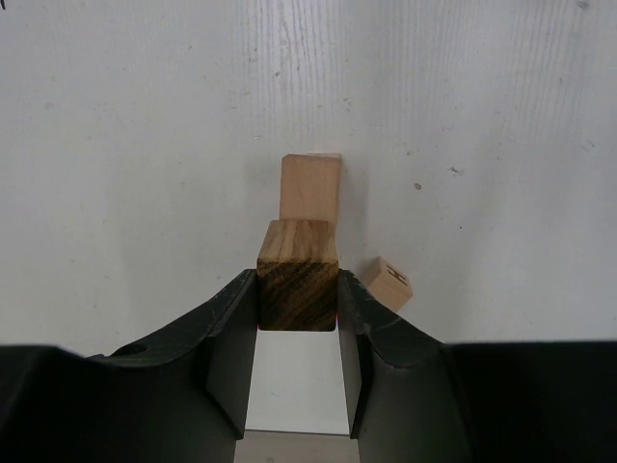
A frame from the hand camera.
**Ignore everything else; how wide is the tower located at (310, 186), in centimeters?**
Somewhere near 2.9 cm.

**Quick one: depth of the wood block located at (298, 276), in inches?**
The depth is 5.5 in.

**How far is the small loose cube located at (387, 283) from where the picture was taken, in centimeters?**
Depth: 26.7 cm.

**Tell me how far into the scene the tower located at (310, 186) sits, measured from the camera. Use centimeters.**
Approximately 19.0 cm.

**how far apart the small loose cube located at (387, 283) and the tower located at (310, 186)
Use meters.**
About 0.110 m apart.

